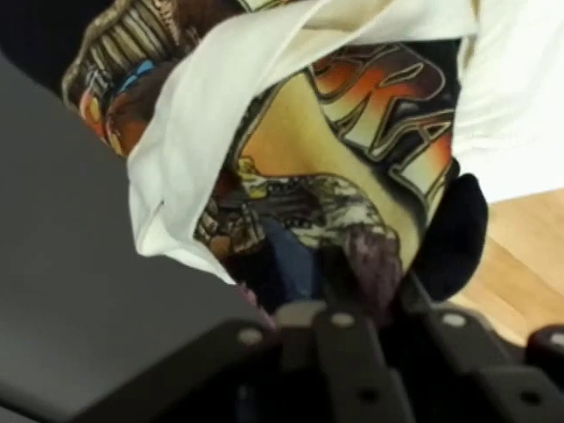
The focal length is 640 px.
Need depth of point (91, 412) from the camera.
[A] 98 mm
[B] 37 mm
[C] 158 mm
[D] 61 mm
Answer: [A] 98 mm
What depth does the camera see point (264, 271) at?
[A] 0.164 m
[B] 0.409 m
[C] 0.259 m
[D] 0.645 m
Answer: [A] 0.164 m
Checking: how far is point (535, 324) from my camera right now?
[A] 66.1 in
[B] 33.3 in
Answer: [B] 33.3 in
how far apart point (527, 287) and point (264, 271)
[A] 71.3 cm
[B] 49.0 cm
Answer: [A] 71.3 cm
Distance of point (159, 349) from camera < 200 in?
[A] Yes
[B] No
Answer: [A] Yes
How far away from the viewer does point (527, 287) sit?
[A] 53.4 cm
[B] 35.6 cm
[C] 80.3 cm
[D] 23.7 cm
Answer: [C] 80.3 cm
